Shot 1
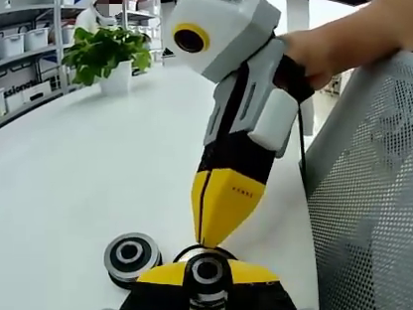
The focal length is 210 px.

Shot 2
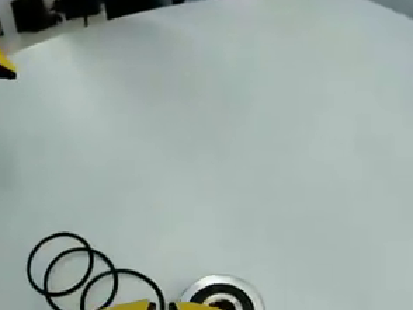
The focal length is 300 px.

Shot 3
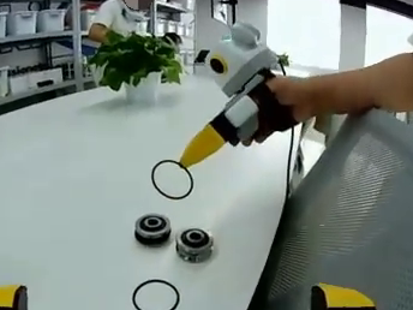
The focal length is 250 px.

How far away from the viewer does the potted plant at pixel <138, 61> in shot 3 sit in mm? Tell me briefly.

Roughly 864 millimeters from the viewpoint.

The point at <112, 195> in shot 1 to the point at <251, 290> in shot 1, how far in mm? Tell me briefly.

Looks like 191 millimeters.

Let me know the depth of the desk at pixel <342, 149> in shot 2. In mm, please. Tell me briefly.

The depth is 238 millimeters.

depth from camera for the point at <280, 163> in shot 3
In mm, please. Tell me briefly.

The depth is 507 millimeters.

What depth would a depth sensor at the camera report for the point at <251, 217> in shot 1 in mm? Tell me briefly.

Approximately 183 millimeters.

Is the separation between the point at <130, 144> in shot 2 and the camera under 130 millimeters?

no

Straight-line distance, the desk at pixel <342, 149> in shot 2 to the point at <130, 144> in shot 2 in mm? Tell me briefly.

About 180 millimeters.

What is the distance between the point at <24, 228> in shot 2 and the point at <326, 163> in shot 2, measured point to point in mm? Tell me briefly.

Close to 229 millimeters.

